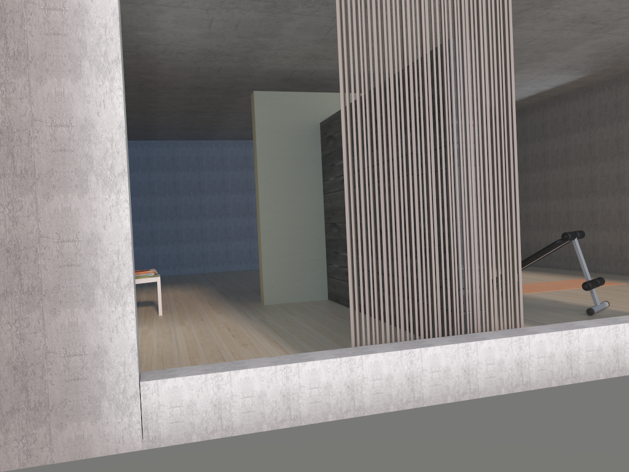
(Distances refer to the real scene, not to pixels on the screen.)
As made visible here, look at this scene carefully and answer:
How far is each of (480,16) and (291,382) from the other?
232 cm

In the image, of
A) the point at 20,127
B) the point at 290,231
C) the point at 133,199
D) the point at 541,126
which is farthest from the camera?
the point at 133,199

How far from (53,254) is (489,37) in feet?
8.62

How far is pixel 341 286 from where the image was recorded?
20.1ft

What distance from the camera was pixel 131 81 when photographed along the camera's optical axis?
21.8ft

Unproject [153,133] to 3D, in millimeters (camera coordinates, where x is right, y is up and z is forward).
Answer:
(-3049, 1934, 10300)

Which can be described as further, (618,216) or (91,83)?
(618,216)

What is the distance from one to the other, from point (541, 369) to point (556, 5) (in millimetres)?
3419

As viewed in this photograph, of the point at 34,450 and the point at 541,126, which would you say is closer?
the point at 34,450

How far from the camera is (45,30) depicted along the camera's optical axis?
2337 mm

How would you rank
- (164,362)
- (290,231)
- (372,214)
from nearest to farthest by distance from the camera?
(372,214)
(164,362)
(290,231)

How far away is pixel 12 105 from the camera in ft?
7.56

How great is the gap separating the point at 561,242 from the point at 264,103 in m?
3.56

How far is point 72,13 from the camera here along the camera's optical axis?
237 centimetres

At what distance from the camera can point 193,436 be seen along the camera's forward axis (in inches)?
99.8

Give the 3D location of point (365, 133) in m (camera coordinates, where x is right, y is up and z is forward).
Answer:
(0.28, 0.56, 2.98)

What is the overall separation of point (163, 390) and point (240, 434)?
1.39 feet

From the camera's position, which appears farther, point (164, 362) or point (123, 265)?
point (164, 362)

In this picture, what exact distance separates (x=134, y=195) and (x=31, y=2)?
9018 mm

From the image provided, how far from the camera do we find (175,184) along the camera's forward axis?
36.8ft

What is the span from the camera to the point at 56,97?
2352 millimetres

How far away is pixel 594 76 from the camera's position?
748cm

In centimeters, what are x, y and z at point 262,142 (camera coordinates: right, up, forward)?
(-61, 109, 640)
